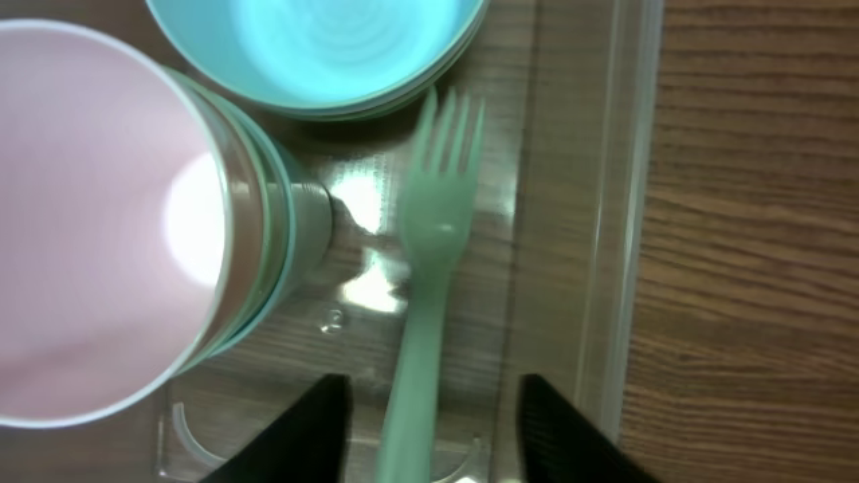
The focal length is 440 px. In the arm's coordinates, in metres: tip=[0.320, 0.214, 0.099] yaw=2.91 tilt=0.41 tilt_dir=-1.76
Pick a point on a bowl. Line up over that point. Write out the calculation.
Bowl: at (324, 58)
Where the gripper would land: (430, 311)
Offset right in the image ≈ -0.045 m
Offset up in the image ≈ 0.109 m
Image right, in the arm's axes = (cos(yaw), sin(yaw)) = (cos(2.91), sin(2.91)) = (-0.973, 0.230)
Image up, in the arm's axes = (-sin(yaw), cos(yaw)) = (-0.230, -0.973)
Move = offset right × image right + offset up × image up = -0.045 × (-0.973, 0.230) + 0.109 × (-0.230, -0.973) = (0.019, -0.116) m
Goal = tip + move = (0.320, 0.214) + (0.019, -0.116) = (0.339, 0.098) m
Length of the move = √(0.019² + (-0.116)²) = 0.118 m
Lined up before moving (within 0.02 m)? 0.118 ≥ 0.02, so no
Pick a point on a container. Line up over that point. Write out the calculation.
Container: at (559, 59)
Where the gripper would land: (430, 311)
Offset right in the image ≈ 0.058 m
Offset up in the image ≈ 0.116 m
Image right, in the arm's axes = (cos(yaw), sin(yaw)) = (cos(2.91), sin(2.91)) = (-0.973, 0.230)
Image up, in the arm's axes = (-sin(yaw), cos(yaw)) = (-0.230, -0.973)
Move = offset right × image right + offset up × image up = 0.058 × (-0.973, 0.230) + 0.116 × (-0.230, -0.973) = (-0.083, -0.100) m
Goal = tip + move = (0.320, 0.214) + (-0.083, -0.100) = (0.237, 0.114) m
Length of the move = √((-0.083)² + (-0.100)²) = 0.130 m
Lined up before moving (within 0.02 m)? 0.130 ≥ 0.02, so no
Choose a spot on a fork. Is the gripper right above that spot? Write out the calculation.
Fork: at (436, 200)
Where the gripper would land: (430, 311)
Offset right in the image ≈ 0.002 m
Offset up in the image ≈ 0.051 m
Image right, in the arm's axes = (cos(yaw), sin(yaw)) = (cos(2.91), sin(2.91)) = (-0.973, 0.230)
Image up, in the arm's axes = (-sin(yaw), cos(yaw)) = (-0.230, -0.973)
Move = offset right × image right + offset up × image up = 0.002 × (-0.973, 0.230) + 0.051 × (-0.230, -0.973) = (-0.014, -0.049) m
Goal = tip + move = (0.320, 0.214) + (-0.014, -0.049) = (0.306, 0.165) m
Length of the move = √((-0.014)² + (-0.049)²) = 0.051 m
Lined up (within 0.02 m)? 0.051 ≥ 0.02, so no
